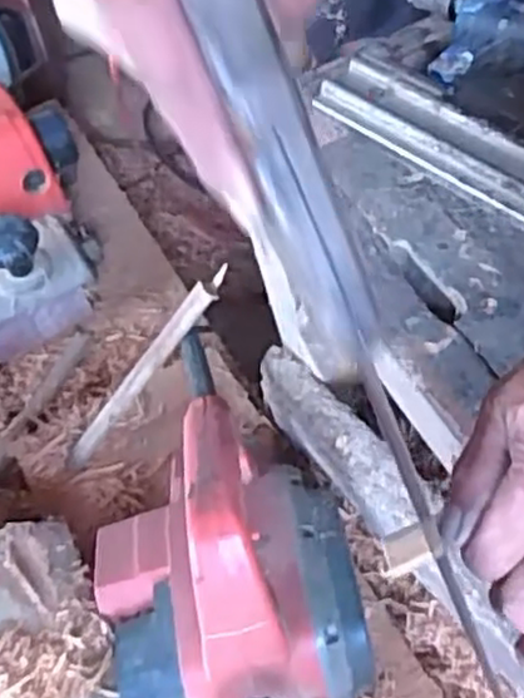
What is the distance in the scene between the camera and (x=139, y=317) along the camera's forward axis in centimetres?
82.3

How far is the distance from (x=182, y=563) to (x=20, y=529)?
12.2 cm

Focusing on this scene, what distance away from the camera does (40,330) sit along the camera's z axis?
80.3 centimetres

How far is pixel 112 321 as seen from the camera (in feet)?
2.702

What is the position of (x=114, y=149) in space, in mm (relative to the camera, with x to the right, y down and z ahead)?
(-181, -252, 1076)

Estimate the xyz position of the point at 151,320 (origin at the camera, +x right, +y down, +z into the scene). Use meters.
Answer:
(-0.103, -0.029, 0.818)

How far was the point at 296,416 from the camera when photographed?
575 mm

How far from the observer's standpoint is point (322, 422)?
527mm

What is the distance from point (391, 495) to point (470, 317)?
0.375 feet

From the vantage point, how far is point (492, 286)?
39.5 centimetres

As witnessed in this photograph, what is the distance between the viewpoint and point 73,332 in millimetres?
825

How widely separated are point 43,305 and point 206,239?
0.902ft

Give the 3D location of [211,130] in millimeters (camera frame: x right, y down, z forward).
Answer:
(-15, -68, 264)

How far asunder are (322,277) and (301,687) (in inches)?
12.00

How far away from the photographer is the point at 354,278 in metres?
0.276

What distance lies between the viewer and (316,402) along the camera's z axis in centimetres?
53.1

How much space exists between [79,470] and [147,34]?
18.30 inches
